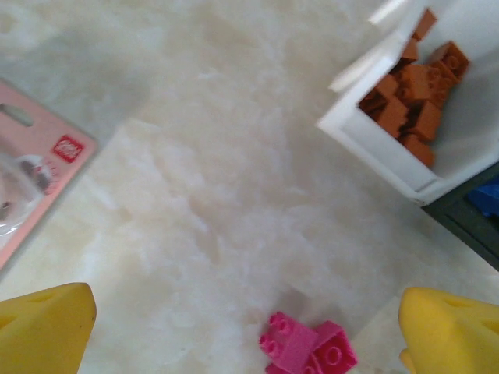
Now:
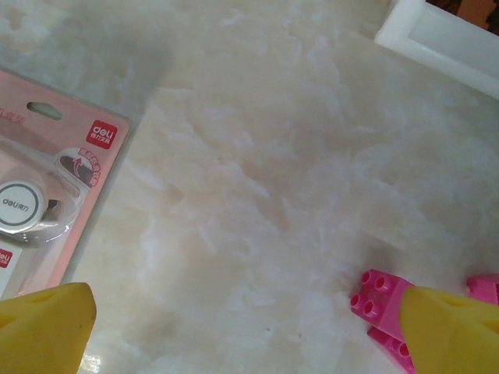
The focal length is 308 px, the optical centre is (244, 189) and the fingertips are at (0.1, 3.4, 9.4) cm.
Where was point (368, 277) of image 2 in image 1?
[275, 319]
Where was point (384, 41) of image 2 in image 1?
[323, 127]
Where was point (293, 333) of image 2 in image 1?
[204, 355]
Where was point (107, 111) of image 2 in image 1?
[77, 129]
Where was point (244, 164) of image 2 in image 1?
[191, 201]
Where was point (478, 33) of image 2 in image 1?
[389, 140]
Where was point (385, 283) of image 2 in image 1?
[286, 326]
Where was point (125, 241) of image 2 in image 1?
[68, 250]
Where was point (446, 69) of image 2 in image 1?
[364, 160]
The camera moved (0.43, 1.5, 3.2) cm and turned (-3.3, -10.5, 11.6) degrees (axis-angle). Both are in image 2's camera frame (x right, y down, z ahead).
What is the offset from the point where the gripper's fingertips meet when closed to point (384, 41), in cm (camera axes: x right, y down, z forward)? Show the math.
Same point in image 1: (323, 127)
Lens distortion: small
With the camera's turn undone = (323, 127) rotated by (3.3, 10.5, -11.6) degrees = (371, 82)
Parallax in y = 82 - 41 = 41 px
Pixels from centre = 82 - 189 = -107 px
Depth = (focal length * move down - pixels from centre * move ahead) / parallax = (308 * 1.5 - (-107) * 3.2) / 41 = (462 - (-342.4)) / 41 = 804.4 / 41 = 19.6 cm
Right of the camera: about 9.1 cm
Down from the camera: about -9.5 cm
From the fingertips = (right, down, depth) - fingertips = (9.1, -9.5, 19.6) - (0.1, 3.4, 9.4) = (9.0, -12.9, 10.2) cm
Would closing now pinch that exact spot? no
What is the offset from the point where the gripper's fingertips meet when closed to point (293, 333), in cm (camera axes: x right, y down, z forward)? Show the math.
Same point in image 1: (204, 355)
Lens distortion: small
With the camera's turn undone = (204, 355) rotated by (3.3, 10.5, -11.6) degrees = (292, 332)
Parallax in x = 292 - 293 = -1 px, too small to triangulate
Estimated depth: about 19.3 cm
Right of the camera = (x - centre x) * depth / focal length = (293 - 244) * 19.3 / 308 = 3.1 cm
Down from the camera = (y - centre y) * depth / focal length = (333 - 189) * 19.3 / 308 = 9.0 cm
From the fingertips = (right, down, depth) - fingertips = (3.1, 9.0, 19.3) - (0.1, 3.4, 9.4) = (3.0, 5.6, 9.9) cm
Would closing now pinch that exact spot? no
